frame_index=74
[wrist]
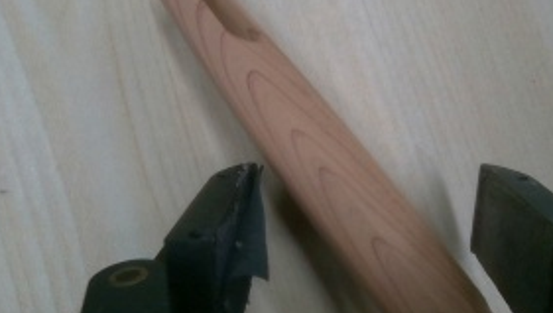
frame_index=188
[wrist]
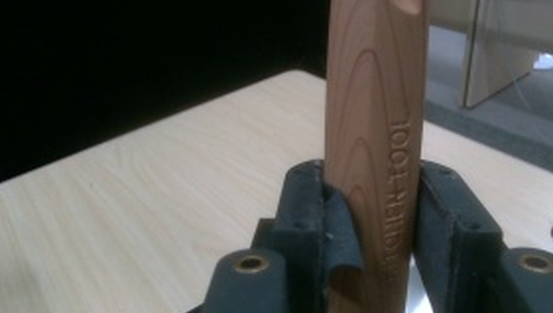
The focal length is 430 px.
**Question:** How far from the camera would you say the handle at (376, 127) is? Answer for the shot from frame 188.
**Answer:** 3.1 in

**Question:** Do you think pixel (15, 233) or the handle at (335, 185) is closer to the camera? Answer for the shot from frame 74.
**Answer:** the handle at (335, 185)

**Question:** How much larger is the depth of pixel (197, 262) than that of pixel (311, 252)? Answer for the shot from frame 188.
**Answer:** 13.8 in

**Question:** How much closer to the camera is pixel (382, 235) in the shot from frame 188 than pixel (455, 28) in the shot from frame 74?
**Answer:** 1.4 in

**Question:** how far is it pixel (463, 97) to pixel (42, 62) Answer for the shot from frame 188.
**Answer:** 60.3 in

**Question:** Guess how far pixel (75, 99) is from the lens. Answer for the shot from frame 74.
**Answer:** 4.8 in

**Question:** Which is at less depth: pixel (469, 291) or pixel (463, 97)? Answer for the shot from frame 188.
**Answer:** pixel (469, 291)

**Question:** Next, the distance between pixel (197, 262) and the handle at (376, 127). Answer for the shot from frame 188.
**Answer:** 14.6 in

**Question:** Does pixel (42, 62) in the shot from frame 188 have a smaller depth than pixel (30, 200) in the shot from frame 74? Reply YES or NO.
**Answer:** NO

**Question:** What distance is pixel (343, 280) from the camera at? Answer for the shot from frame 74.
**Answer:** 4.5 in

